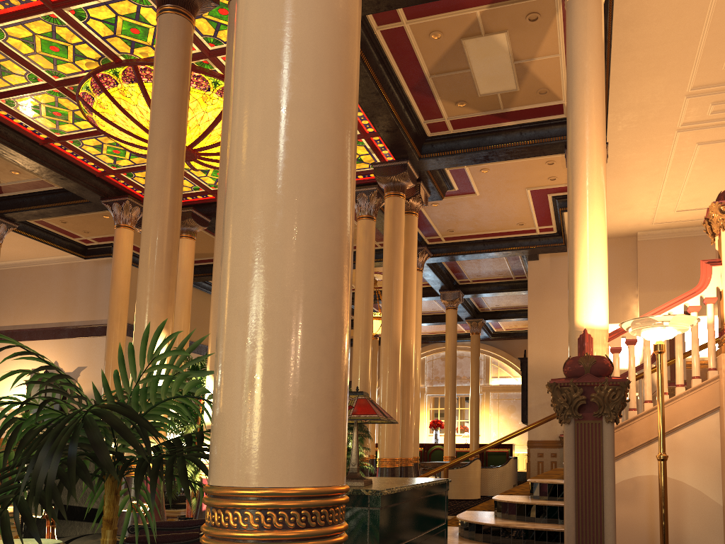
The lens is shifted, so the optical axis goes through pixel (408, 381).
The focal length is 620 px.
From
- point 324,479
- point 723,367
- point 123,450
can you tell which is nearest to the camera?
point 324,479

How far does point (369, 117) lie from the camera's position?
9.05 m

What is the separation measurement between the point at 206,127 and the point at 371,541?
8411 millimetres

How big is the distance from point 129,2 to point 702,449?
311 inches

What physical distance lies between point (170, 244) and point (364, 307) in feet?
18.2

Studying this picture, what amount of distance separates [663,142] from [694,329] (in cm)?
662

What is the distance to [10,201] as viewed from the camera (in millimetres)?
12746

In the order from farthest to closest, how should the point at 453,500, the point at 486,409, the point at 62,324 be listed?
the point at 486,409, the point at 62,324, the point at 453,500

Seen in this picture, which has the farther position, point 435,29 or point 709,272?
point 435,29

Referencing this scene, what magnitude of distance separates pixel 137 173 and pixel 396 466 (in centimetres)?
742

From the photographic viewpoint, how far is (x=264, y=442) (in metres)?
1.45

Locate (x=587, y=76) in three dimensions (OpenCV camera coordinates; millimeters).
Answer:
(1590, -2823, 5689)

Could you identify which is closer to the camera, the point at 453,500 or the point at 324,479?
the point at 324,479

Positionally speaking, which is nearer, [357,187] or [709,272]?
[709,272]

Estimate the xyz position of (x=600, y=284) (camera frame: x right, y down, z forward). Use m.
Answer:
(1.67, -0.86, 5.47)

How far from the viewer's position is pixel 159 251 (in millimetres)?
5845

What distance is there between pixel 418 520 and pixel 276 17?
7.11ft

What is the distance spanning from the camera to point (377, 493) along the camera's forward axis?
2.43 m

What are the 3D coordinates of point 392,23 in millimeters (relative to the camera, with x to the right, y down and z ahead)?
(-285, -4362, 7489)

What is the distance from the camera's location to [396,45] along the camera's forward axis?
791cm

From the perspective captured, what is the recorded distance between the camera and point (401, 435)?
10.8 metres

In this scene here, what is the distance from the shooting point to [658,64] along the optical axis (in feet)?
27.6

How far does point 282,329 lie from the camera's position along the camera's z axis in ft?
4.88
